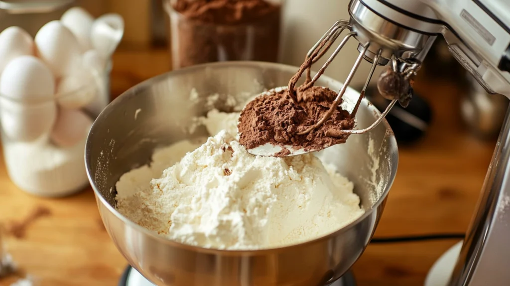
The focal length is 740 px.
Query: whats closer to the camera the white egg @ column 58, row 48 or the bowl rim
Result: The bowl rim.
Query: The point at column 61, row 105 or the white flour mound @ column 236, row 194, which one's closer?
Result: The white flour mound @ column 236, row 194.
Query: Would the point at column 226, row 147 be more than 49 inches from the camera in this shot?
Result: No.
